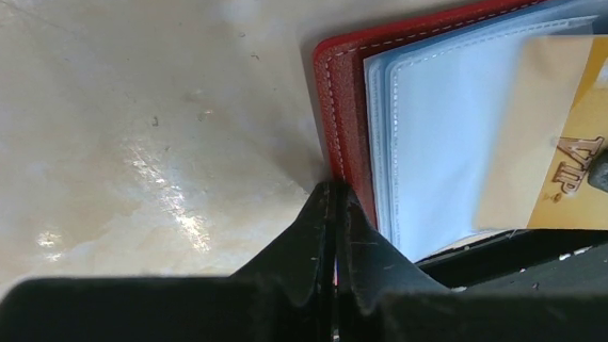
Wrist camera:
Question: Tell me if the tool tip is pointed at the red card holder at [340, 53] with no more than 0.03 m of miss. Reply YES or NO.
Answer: NO.

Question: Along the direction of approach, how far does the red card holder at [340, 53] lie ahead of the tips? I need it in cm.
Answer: 0.7

